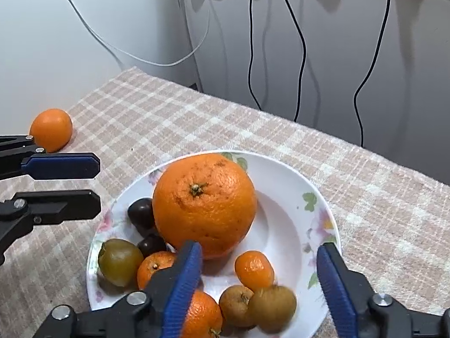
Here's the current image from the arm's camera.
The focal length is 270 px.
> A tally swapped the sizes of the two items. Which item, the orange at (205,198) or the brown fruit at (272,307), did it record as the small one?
The orange.
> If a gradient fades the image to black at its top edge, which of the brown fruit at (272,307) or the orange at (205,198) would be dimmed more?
The orange.
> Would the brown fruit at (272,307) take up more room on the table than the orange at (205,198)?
No.
